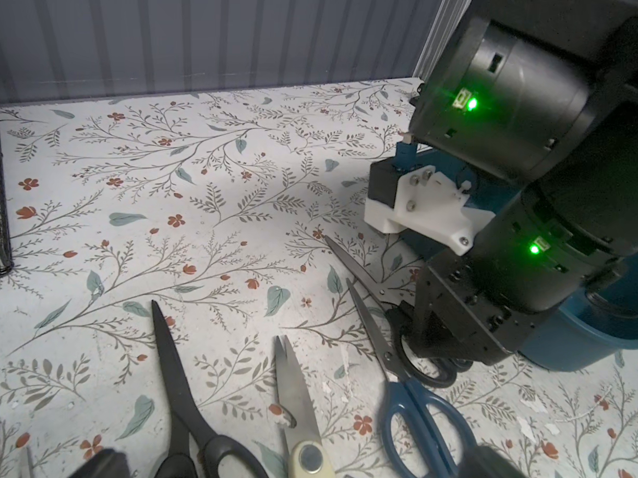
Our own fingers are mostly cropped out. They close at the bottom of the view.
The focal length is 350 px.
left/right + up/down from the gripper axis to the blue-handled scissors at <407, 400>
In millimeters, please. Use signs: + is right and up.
84, -107

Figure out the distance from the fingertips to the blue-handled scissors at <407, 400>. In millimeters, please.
182

